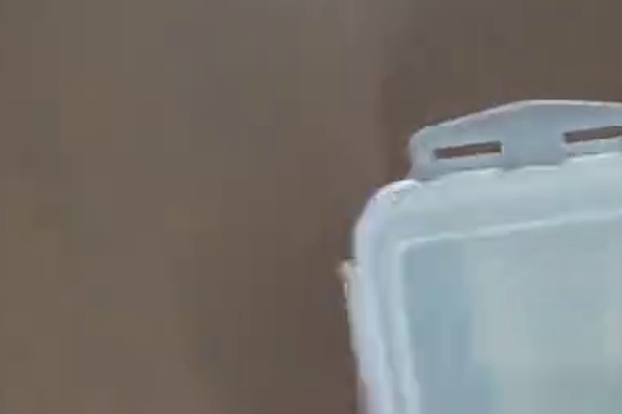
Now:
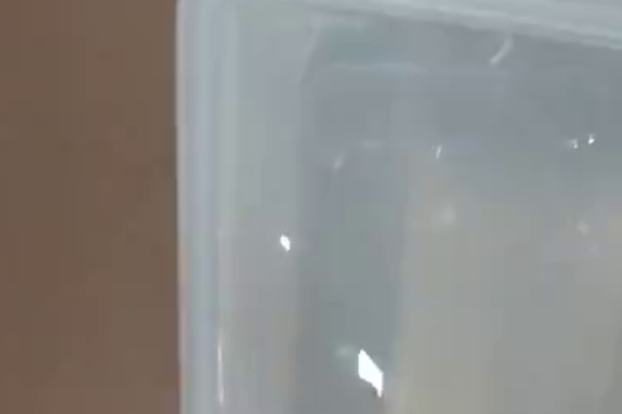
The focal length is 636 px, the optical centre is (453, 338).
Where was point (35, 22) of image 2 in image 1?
[200, 224]
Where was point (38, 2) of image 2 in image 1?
[200, 212]
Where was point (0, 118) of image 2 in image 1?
[188, 289]
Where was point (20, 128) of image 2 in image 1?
[201, 292]
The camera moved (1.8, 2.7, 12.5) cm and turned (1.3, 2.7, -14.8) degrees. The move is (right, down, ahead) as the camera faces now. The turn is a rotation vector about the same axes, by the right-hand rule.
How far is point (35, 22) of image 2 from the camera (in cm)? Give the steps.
Same point in image 1: (200, 224)
Lens distortion: small
With the camera's turn undone = (200, 224) rotated by (-1.3, -2.7, 14.8) degrees = (203, 171)
Disparity in x = 203 - 35 = 168 px
Pixels from centre = 203 - 453 = -250 px
Depth = (focal length * move right - pixels from centre * move ahead) / disparity = (636 * 1.8 - (-250) * 12.5) / 168 = (1144.8 - (-3125)) / 168 = 4269.8 / 168 = 25.4 cm
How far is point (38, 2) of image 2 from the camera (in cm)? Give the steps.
Same point in image 1: (200, 212)
Lens distortion: small
With the camera's turn undone = (200, 212) rotated by (-1.3, -2.7, 14.8) degrees = (206, 160)
Disparity in x = 206 - 38 = 168 px
Pixels from centre = 206 - 453 = -247 px
Depth = (focal length * move right - pixels from centre * move ahead) / disparity = (636 * 1.8 - (-247) * 12.5) / 168 = (1144.8 - (-3087.5)) / 168 = 4232.3 / 168 = 25.2 cm
